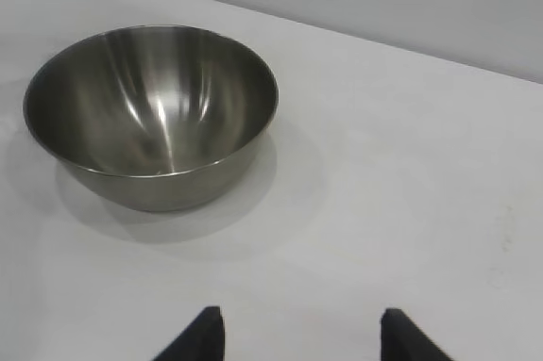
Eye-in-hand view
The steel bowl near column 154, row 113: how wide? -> ~0.212 meters
